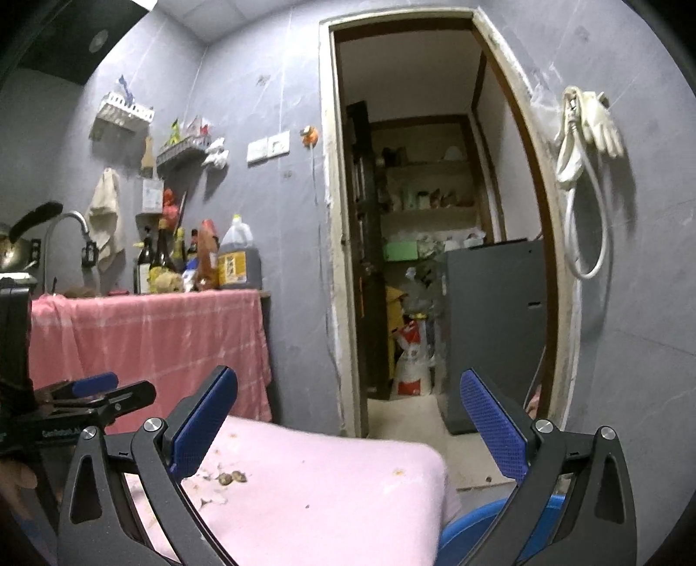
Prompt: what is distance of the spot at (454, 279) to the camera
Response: It's about 1024 millimeters away.

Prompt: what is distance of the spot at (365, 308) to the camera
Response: It's about 1598 millimeters away.

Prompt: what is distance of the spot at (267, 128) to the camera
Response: It's about 829 millimeters away.

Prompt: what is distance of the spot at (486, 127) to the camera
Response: It's about 1446 millimeters away.

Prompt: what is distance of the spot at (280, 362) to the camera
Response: It's about 833 millimeters away.

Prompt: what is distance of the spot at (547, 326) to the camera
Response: It's about 721 millimeters away.

